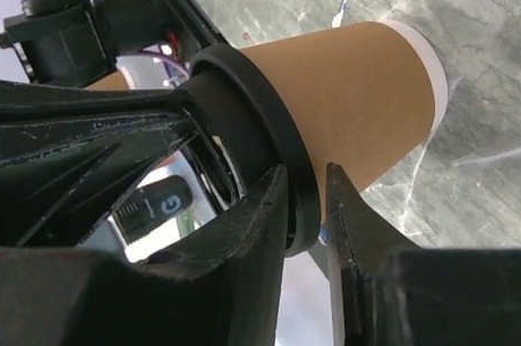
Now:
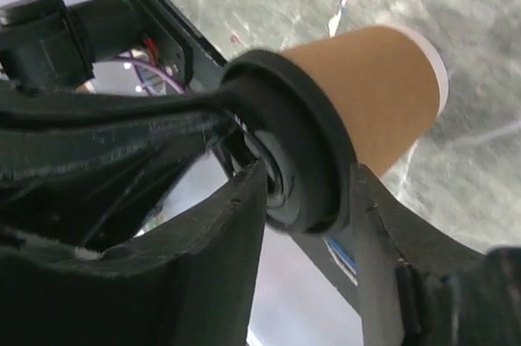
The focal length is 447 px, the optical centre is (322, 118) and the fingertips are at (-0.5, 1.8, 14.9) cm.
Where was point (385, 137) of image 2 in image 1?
[358, 148]
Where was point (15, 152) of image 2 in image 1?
out of view
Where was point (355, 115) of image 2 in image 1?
[318, 122]
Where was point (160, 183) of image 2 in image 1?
[118, 184]
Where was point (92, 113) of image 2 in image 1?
[28, 107]
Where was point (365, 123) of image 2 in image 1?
[331, 131]
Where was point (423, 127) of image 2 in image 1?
[413, 138]
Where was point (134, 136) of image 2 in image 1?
[72, 133]
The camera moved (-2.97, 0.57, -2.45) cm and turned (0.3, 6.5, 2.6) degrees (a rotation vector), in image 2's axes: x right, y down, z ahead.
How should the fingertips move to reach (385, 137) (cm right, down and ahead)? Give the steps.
Same point in image 1: (358, 148)
Lens distortion: small
With the camera's turn undone = (358, 148) rotated by (-0.3, -6.5, -2.6) degrees = (309, 150)
Parallax in x = 309 − 385 = -76 px
Pixels from centre = 309 − 322 = -13 px
Depth = (focal length × move right − pixels from centre × move ahead) / parallax = (447 × (-2.97) − (-13) × (-2.45)) / (-76) = (-1327.59 − 31.85) / (-76) = -1359.44 / (-76) = 17.9 cm
Right of the camera = (x − centre x) × depth / focal length = (385 − 322) × 17.9 / 447 = 2.5 cm
Down from the camera = (y − centre y) × depth / focal length = (137 − 118) × 17.9 / 447 = 0.8 cm
From the fingertips = (right, down, depth) − fingertips = (2.5, 0.8, 17.9) − (-0.5, 1.8, 14.9) = (3.0, -1.0, 3.0) cm
Between the fingers? no
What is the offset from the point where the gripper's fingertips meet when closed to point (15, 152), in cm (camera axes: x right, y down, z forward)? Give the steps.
Same point in image 1: out of view, so can't triangulate
Depth by eye ≈ 13.1 cm
Right of the camera = (x − centre x) × depth / focal length = (15 − 322) × 13.1 / 447 = -9.0 cm
Down from the camera = (y − centre y) × depth / focal length = (152 − 118) × 13.1 / 447 = 1.0 cm
From the fingertips = (right, down, depth) − fingertips = (-9.0, 1.0, 13.1) − (-0.5, 1.8, 14.9) = (-8.5, -0.8, -1.8) cm
Between the fingers? no
